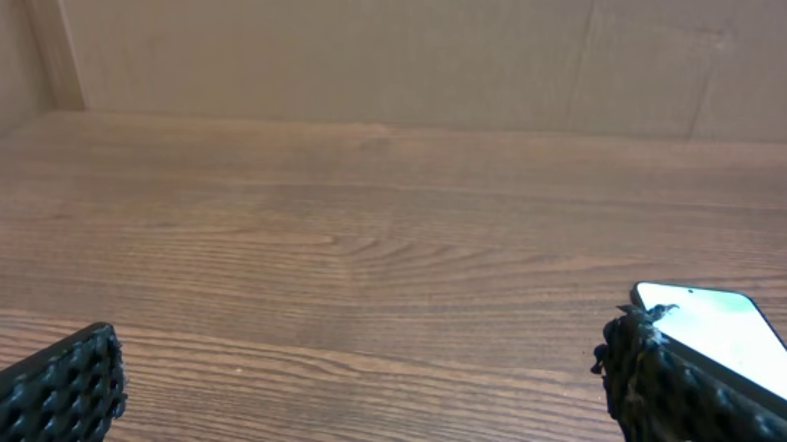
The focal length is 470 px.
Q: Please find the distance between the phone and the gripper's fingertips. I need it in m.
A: 0.32 meters
